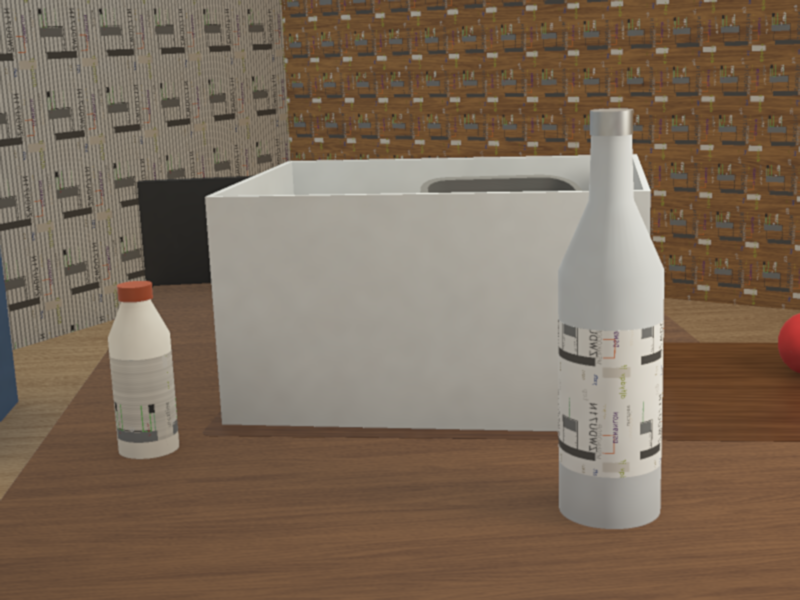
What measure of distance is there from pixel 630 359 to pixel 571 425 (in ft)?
0.225

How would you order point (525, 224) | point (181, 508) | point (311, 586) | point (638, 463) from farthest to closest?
1. point (525, 224)
2. point (181, 508)
3. point (638, 463)
4. point (311, 586)

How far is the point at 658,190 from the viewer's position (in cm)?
437.1

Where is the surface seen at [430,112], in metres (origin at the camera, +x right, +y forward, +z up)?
(0.130, 4.834, 0.799)

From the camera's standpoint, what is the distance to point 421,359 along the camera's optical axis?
1.044 m

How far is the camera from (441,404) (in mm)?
1051

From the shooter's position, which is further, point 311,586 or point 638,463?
point 638,463

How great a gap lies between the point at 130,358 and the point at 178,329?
481mm

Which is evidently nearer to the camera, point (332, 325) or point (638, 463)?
point (638, 463)

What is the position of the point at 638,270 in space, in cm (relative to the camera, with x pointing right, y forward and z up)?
(16.7, 79.2, 2.1)

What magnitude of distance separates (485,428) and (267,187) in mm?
371

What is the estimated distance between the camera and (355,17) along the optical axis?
4.934 metres

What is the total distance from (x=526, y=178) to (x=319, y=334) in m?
0.293

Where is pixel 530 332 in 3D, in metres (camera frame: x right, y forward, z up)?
(0.118, 1.021, -0.029)

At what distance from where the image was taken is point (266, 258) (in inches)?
41.17

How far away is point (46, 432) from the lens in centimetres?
314.3

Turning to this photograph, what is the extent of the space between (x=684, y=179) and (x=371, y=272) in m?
3.484

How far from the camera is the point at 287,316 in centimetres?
105.5

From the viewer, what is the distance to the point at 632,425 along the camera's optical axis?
2.669 feet

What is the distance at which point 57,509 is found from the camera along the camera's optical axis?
903mm

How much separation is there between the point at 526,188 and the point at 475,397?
10.36 inches

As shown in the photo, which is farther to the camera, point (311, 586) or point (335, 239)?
point (335, 239)

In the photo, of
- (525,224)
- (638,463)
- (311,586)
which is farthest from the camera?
(525,224)
